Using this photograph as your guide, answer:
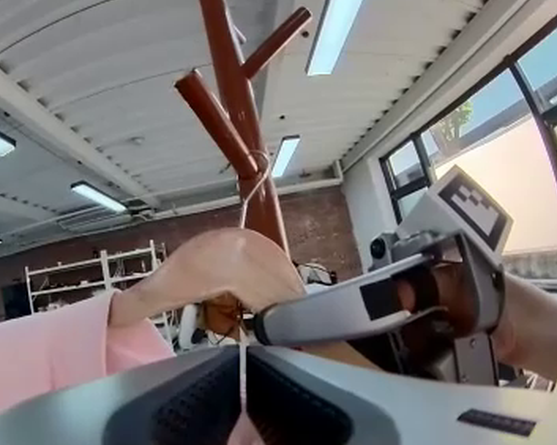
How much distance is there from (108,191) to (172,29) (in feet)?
9.193

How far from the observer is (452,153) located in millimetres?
2948

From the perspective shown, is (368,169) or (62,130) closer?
(62,130)

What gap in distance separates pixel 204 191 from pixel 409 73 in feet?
11.789

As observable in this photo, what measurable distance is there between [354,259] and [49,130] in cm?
491.5

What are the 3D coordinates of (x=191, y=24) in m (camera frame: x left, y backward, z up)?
(0.526, -1.257, 1.313)

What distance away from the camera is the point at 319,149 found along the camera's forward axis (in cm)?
411.0

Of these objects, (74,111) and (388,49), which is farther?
(388,49)

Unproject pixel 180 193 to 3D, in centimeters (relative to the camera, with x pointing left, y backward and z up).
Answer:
(177.3, -411.9, 55.1)

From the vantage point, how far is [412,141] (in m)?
3.476

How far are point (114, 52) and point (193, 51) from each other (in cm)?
56.3

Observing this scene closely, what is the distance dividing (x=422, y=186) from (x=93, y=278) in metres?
5.691

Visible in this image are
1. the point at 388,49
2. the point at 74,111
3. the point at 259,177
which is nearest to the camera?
the point at 259,177

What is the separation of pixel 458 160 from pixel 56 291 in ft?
22.205

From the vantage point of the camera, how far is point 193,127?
247.9 centimetres

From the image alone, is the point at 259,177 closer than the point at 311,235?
Yes

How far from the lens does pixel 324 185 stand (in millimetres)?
4771

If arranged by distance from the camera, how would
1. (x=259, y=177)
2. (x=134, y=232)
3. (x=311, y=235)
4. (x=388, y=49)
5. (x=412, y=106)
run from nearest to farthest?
(x=259, y=177) < (x=388, y=49) < (x=412, y=106) < (x=134, y=232) < (x=311, y=235)

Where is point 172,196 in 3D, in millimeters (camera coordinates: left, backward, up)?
(1895, -4041, 489)

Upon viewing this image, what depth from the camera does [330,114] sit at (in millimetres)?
3010

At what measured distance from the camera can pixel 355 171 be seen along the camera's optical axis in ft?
14.763

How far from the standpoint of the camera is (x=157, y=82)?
1660mm

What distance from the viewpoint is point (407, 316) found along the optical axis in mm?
109
